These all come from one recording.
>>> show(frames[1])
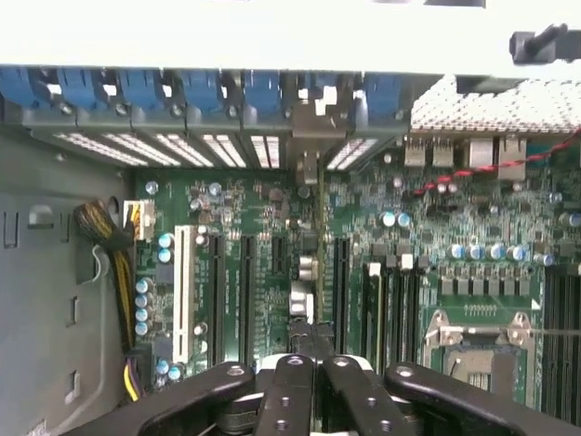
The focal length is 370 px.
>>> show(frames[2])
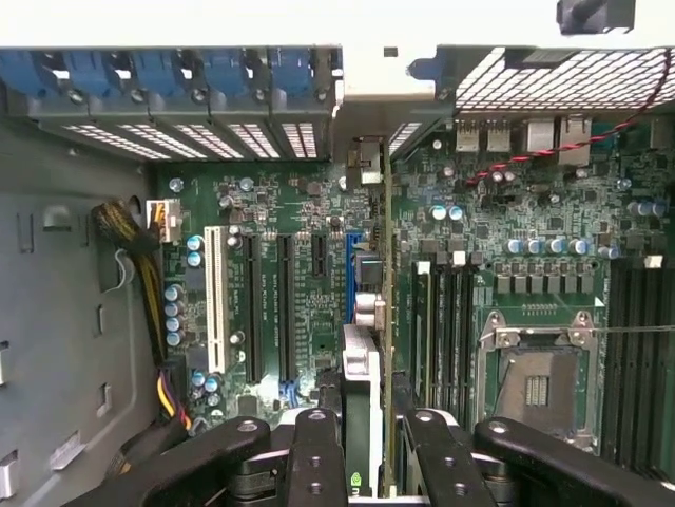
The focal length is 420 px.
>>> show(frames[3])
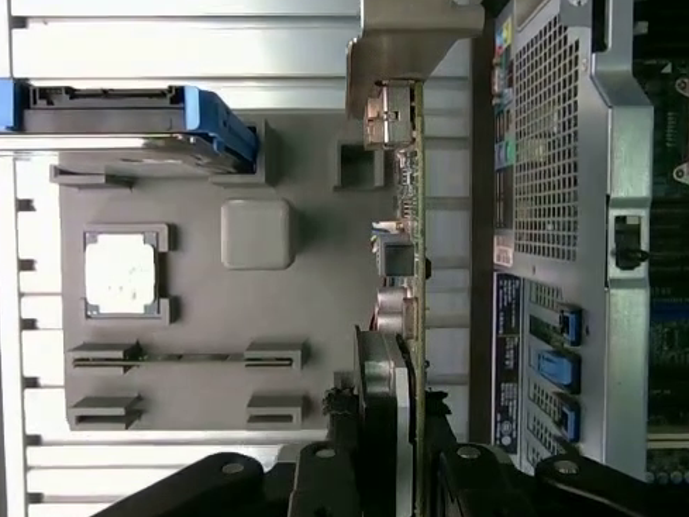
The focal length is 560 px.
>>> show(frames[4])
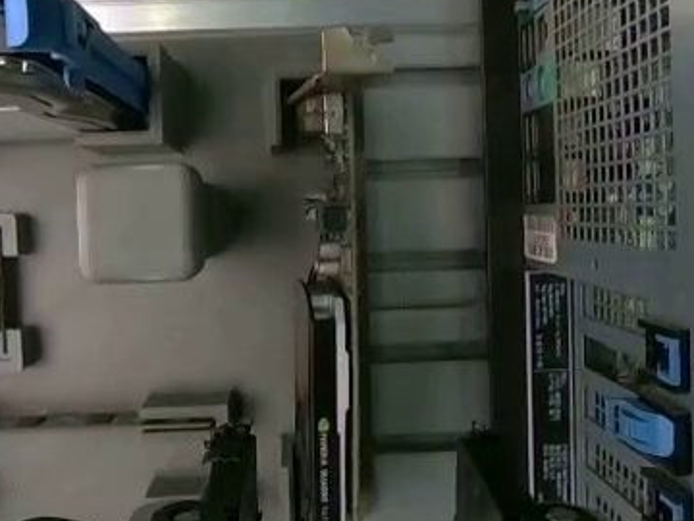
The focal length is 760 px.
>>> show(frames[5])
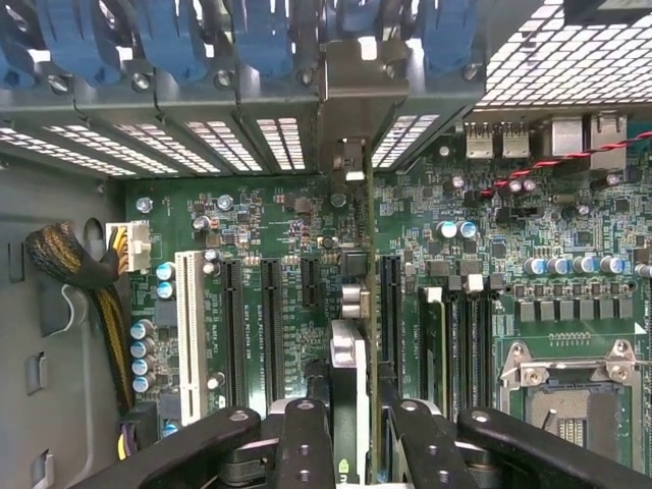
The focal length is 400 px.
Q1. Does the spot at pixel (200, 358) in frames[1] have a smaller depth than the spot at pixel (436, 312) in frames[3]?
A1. Yes.

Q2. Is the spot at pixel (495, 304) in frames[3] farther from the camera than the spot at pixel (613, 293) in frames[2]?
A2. Yes.

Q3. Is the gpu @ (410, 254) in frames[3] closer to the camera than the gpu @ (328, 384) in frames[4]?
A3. Yes.

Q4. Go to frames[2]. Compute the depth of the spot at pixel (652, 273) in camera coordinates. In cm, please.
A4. 25.4

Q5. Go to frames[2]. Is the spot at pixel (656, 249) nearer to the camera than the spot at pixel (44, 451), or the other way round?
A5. spot at pixel (44, 451)

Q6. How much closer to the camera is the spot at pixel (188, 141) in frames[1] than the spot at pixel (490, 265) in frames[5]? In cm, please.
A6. 5.1

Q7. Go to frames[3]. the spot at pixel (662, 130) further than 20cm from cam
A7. Yes.

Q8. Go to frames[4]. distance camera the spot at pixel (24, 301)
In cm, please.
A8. 31.8

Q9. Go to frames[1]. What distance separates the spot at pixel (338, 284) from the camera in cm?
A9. 24.0

